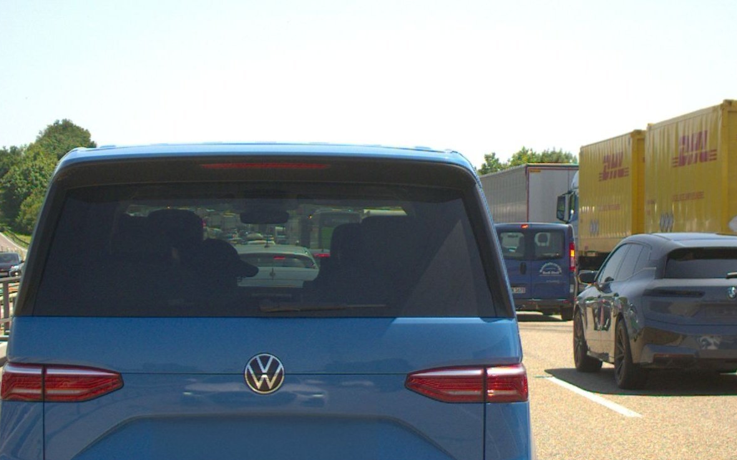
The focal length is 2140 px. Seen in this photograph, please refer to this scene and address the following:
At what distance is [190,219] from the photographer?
22.7ft

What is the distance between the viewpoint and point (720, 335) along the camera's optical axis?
22.2 meters

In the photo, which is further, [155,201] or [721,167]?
[721,167]

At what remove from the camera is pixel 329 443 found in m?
6.94

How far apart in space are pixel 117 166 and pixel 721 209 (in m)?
33.2

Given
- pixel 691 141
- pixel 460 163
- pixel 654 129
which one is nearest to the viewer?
pixel 460 163

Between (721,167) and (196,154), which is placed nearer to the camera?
(196,154)

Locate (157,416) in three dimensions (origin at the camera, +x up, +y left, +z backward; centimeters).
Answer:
(-59, 67, -681)

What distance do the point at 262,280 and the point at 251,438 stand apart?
696mm

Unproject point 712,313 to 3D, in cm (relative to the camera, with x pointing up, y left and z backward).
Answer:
(-86, -355, -2218)

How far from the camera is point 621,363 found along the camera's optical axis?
25.8 meters

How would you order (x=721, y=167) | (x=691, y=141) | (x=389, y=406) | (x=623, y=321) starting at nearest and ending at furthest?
1. (x=389, y=406)
2. (x=623, y=321)
3. (x=721, y=167)
4. (x=691, y=141)

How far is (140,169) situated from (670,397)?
15834 mm

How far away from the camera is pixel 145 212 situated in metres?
7.01

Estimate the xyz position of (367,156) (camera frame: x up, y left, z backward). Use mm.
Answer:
(254, 2, -7434)

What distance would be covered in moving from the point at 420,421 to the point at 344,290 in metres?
0.49

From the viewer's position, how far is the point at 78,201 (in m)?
6.97

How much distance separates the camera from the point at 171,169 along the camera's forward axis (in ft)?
22.6

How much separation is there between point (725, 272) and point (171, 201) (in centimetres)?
1633

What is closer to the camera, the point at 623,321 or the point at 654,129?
the point at 623,321

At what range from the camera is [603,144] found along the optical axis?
54.0 meters

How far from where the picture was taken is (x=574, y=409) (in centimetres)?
2036

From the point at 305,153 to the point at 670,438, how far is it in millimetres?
10361
